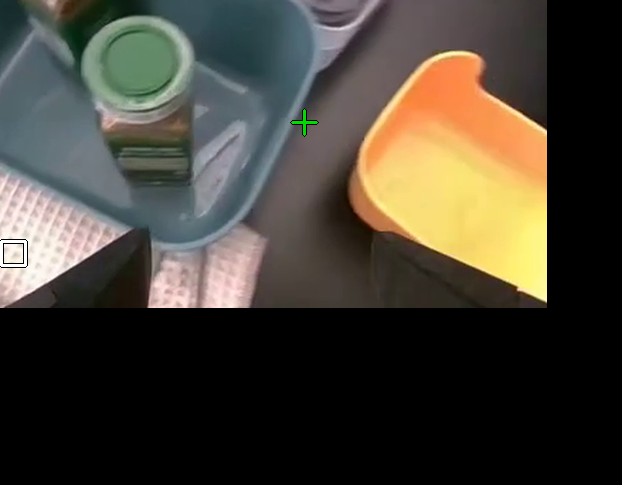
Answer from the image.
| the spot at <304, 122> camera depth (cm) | 30.8 |
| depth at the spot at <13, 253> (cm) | 24.4 |
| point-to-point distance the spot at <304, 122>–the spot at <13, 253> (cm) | 19.6 |
